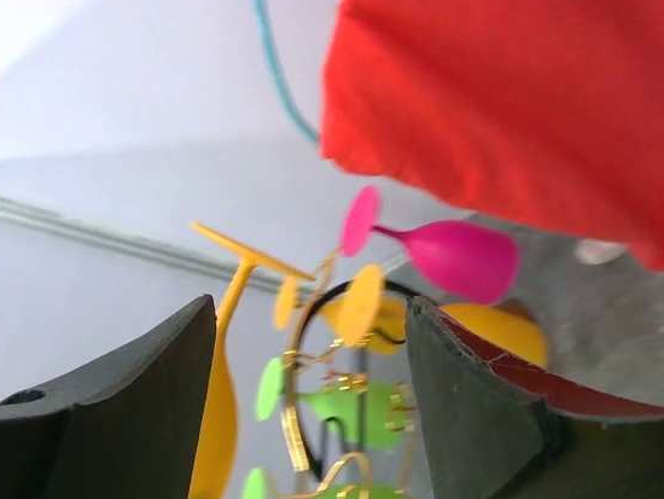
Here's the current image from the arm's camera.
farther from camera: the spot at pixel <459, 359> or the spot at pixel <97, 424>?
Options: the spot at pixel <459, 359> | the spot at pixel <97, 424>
the spot at pixel <459, 359>
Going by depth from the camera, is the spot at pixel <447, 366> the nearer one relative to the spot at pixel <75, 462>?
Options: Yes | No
No
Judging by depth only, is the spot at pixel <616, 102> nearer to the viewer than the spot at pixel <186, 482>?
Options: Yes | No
No
